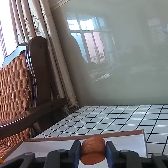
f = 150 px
- Camera-to-small wrinkled orange fruit at (93, 146) range, in cm?
- 11.5 centimetres.
- Which is farther away in this picture, point (145, 60) or point (57, 146)?
- Point (145, 60).
- Which is the more distant of point (36, 143) and point (8, 129)?
- Point (8, 129).
- Which is farther away in this picture, point (47, 40) or point (158, 137)?
- Point (47, 40).
